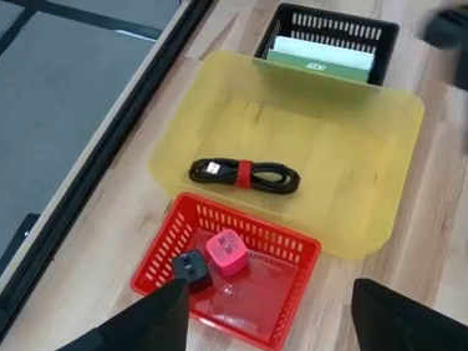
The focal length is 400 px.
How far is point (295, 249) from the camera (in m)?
0.403
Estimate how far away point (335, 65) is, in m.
0.456
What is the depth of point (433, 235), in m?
0.437
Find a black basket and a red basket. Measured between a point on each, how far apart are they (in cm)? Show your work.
Black basket: pixel (331, 29), depth ≈ 52.4 cm
Red basket: pixel (249, 304), depth ≈ 41.7 cm
Offset across the image ≈ 35.6 cm
Depth offset = 52.4 - 41.7 = 10.7 cm
Total distance = √(offset across the image² + depth offset²) = √(35.6² + 10.7²) = 37.2 cm
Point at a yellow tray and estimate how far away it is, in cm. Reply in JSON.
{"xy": [265, 111], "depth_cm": 52.4}
